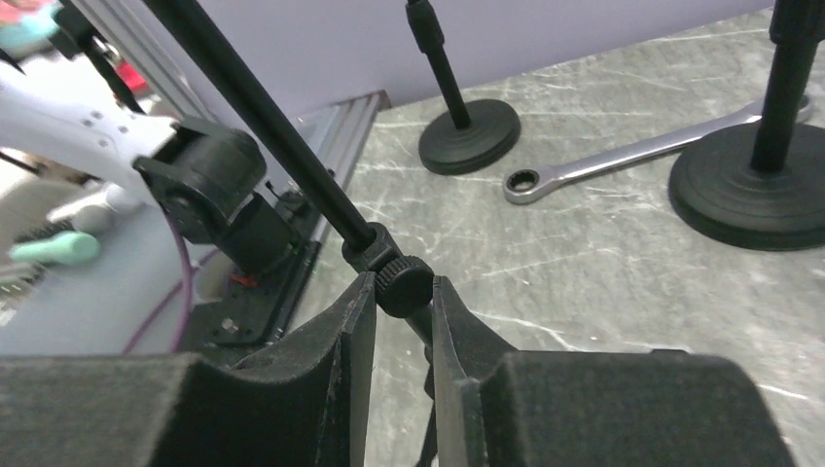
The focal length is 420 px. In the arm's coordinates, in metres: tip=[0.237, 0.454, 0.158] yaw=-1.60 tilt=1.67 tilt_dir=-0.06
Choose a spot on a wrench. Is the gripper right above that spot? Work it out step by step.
Wrench: pixel (531, 184)
Where the gripper would land: (403, 284)
Gap right in the image ≈ 0.057 m
Gap up in the image ≈ 0.203 m
Image right, in the arm's axes = (cos(yaw), sin(yaw)) = (cos(-1.60), sin(-1.60)) = (-0.029, -1.000)
Image up, in the arm's axes = (-sin(yaw), cos(yaw)) = (1.000, -0.029)
Move = gap right × image right + gap up × image up = 0.057 × (-0.029, -1.000) + 0.203 × (1.000, -0.029) = (0.201, -0.063) m
New position = tip + move = (0.237, 0.454) + (0.201, -0.063) = (0.438, 0.391) m
Length of the move = √(0.201² + (-0.063)²) = 0.211 m
Lined up (within 0.02 m)? 0.211 ≥ 0.02, so no
